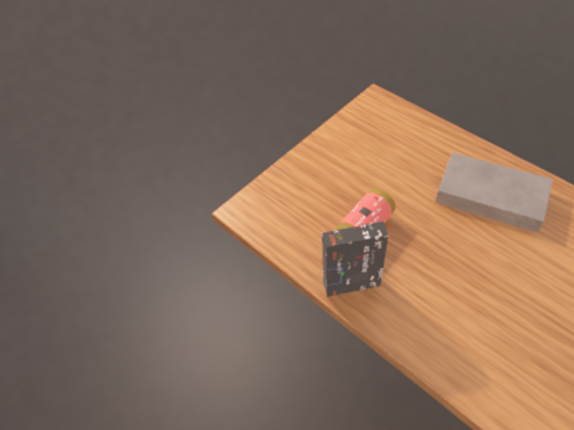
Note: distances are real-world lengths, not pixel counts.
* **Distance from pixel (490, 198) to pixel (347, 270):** 13.8 inches
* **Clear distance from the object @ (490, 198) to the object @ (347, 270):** 8.5 inches
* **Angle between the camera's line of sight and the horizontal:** 53°
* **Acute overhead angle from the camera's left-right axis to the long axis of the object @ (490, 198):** 25°
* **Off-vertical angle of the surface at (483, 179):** 90°
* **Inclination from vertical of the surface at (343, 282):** 0°
